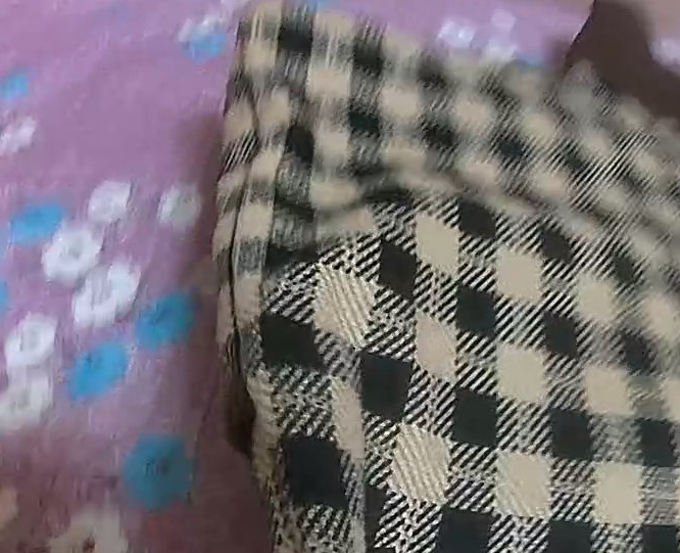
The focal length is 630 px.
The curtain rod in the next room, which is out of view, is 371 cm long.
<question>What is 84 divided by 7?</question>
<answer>It's 12.</answer>
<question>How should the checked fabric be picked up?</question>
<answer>Pinch a fold or edge gently and lift it slowly so it doesn't snag or drag the fabric beneath.</answer>
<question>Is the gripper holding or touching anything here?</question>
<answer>I can't tell, because no gripper can be clearly made out in the photo.</answer>
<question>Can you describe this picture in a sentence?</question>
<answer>A black-and-cream checked cloth lies on a pinkish-purple fabric with white and blue flowers, and a dark shape shows at the top right.</answer>
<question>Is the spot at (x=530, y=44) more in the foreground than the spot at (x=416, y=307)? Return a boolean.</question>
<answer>False</answer>
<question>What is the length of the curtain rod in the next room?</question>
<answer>The curtain rod is 371 cm long.</answer>
